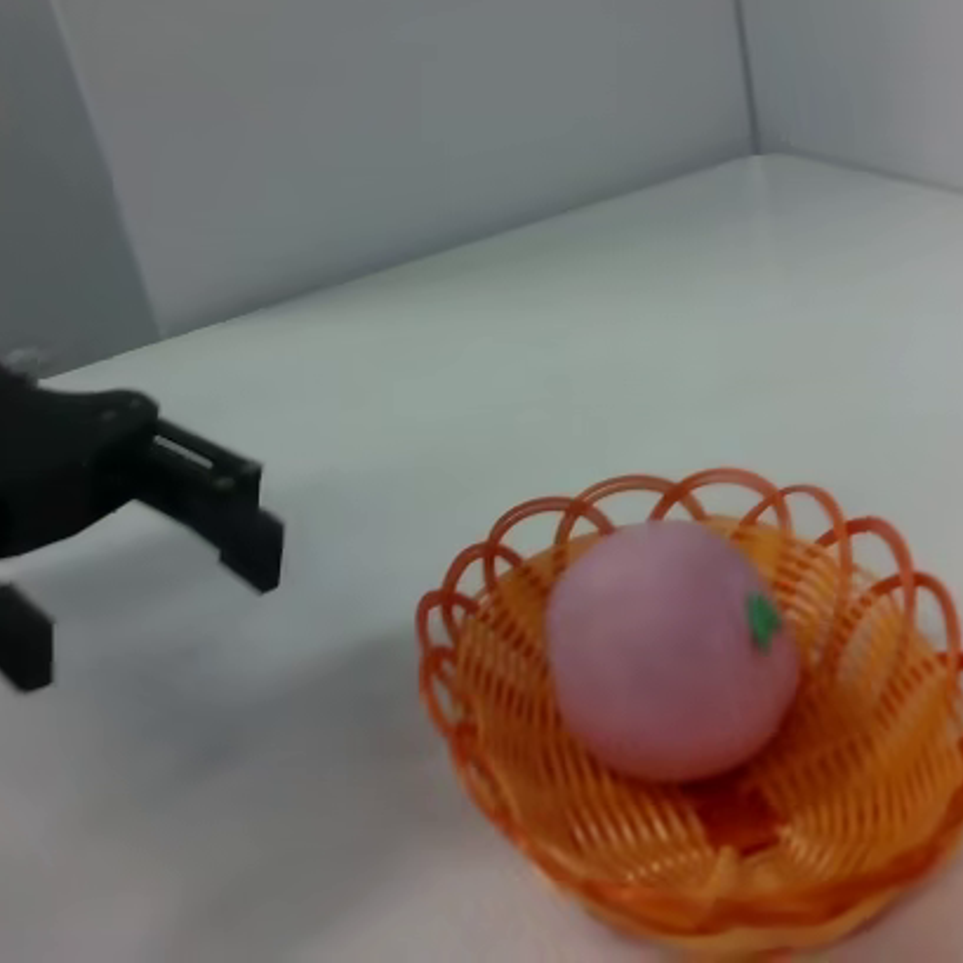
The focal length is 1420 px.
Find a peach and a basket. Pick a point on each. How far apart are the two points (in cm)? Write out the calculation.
Peach: pixel (672, 648), depth ≈ 33.0 cm
Basket: pixel (886, 775), depth ≈ 32.9 cm
Difference across the image ≈ 5.6 cm
Depth difference = 33.0 - 32.9 = 0.1 cm
Straight-line distance = √(difference across the image² + depth difference²) = √(5.6² + 0.1²) = 5.6 cm
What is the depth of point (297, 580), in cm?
51.4
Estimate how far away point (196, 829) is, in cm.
39.1
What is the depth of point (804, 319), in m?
0.644
